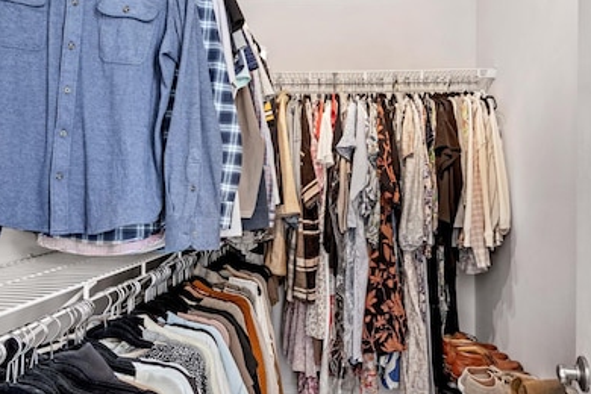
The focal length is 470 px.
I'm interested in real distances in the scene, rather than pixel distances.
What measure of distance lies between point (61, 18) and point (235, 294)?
3.23 feet

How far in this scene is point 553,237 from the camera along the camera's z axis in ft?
5.57

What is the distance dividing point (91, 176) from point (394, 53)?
82.7 inches

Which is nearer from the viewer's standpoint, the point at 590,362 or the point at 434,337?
the point at 590,362

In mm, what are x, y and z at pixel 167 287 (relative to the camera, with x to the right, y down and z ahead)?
(-412, 293, 1545)

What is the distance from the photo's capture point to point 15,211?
0.97m

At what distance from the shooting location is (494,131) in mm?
2147

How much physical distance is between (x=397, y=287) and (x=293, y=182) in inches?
27.9

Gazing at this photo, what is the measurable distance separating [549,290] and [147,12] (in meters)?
1.62

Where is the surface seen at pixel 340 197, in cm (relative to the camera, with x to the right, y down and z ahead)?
(21, 0, 216)

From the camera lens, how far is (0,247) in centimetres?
112

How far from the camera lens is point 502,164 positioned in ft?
6.92

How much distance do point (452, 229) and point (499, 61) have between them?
2.78ft

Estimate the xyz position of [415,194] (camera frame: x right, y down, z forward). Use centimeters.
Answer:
(55, -1, 213)

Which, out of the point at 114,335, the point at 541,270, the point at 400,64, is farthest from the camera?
the point at 400,64

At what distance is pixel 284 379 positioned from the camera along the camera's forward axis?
2709 millimetres

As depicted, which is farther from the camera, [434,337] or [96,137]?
[434,337]

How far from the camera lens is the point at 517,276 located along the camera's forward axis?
6.64ft

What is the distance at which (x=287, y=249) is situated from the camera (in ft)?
7.57

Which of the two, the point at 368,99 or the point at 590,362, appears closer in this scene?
the point at 590,362

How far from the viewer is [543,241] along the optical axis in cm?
178

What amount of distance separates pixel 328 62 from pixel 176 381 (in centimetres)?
217

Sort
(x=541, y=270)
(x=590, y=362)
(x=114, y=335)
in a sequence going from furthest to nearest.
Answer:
(x=541, y=270) > (x=114, y=335) > (x=590, y=362)
